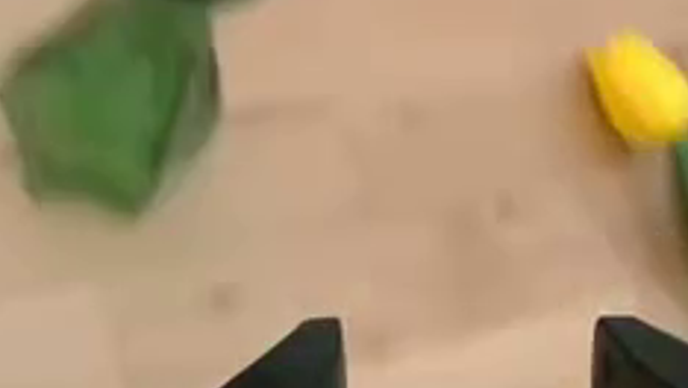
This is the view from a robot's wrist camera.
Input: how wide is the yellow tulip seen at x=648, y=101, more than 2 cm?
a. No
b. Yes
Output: b
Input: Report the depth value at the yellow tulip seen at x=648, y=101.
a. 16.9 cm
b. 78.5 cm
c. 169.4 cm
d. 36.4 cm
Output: d
